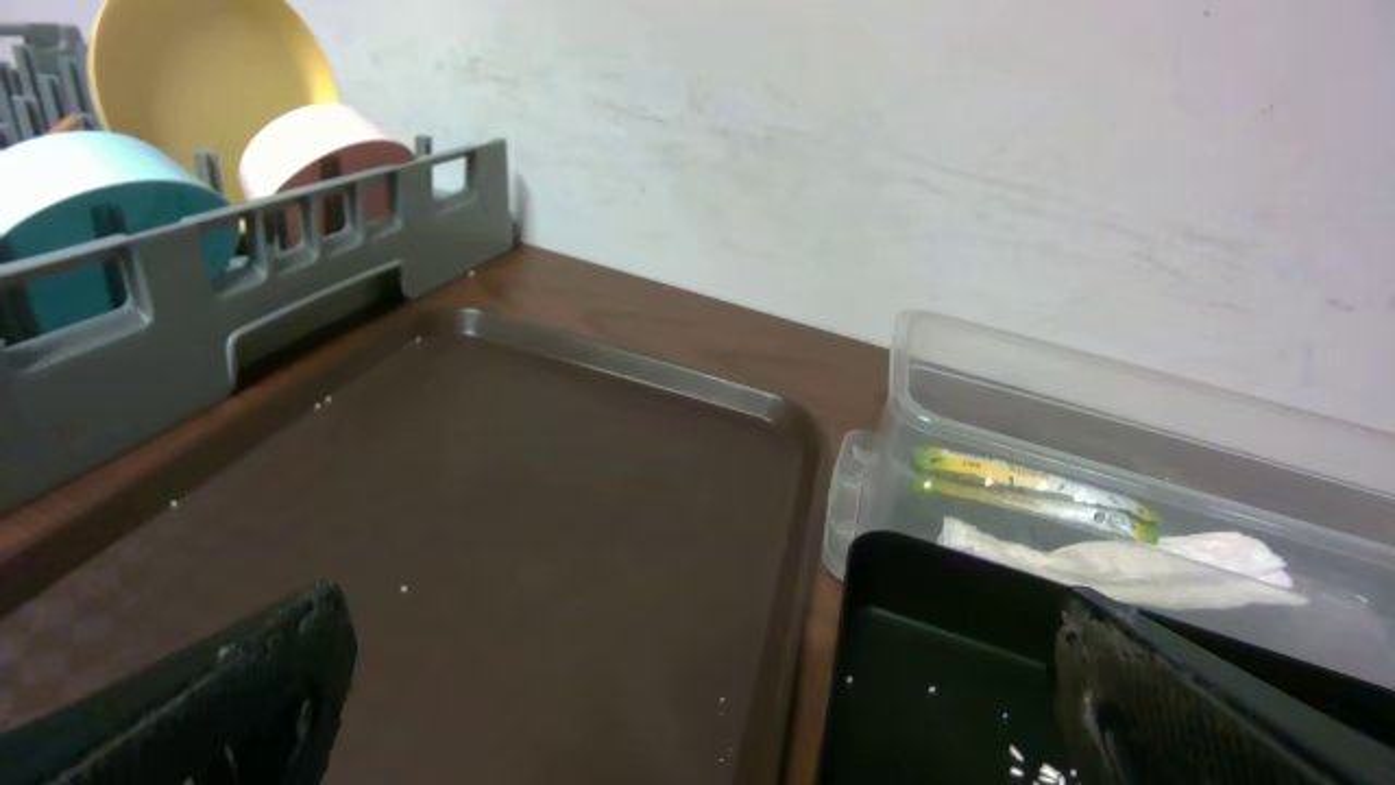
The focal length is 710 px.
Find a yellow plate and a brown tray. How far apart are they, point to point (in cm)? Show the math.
Yellow plate: at (205, 66), depth ≈ 48.6 cm
Brown tray: at (539, 489), depth ≈ 37.3 cm
Offset in the image plane ≈ 37.7 cm
Depth offset = 48.6 - 37.3 = 11.3 cm
Distance = √(offset in the image plane² + depth offset²) = √(37.7² + 11.3²) = 39.4 cm
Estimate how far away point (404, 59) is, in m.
0.628
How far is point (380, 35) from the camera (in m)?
0.626
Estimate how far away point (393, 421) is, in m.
0.401
